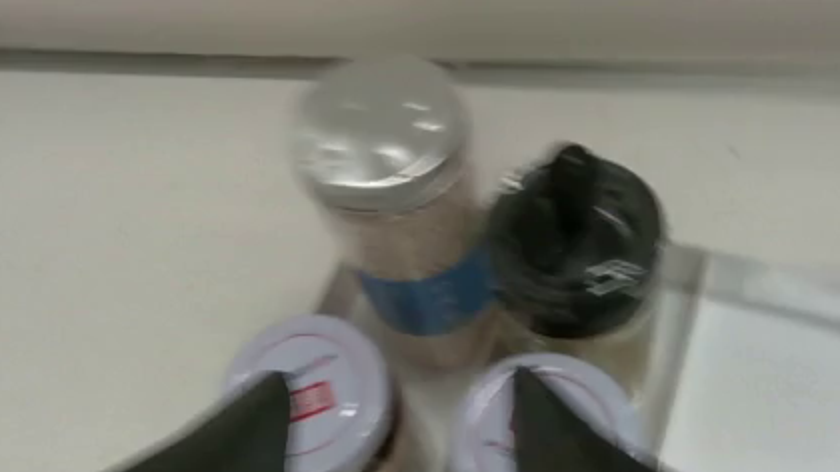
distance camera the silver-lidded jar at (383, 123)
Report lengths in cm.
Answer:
About 25.2 cm.
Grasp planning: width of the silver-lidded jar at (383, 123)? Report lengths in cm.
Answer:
5.0 cm
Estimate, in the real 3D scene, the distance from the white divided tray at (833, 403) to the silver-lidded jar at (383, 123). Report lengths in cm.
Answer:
22.6 cm
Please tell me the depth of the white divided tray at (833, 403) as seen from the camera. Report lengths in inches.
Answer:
I'd say 13.1 in.
